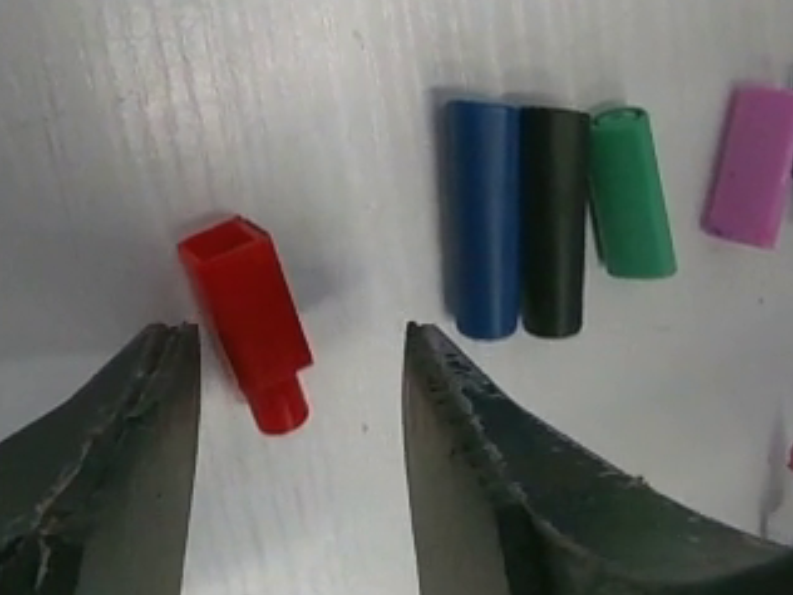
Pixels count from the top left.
### What would the pink cap @ column 746, row 202 measure tip to tip?
3 centimetres

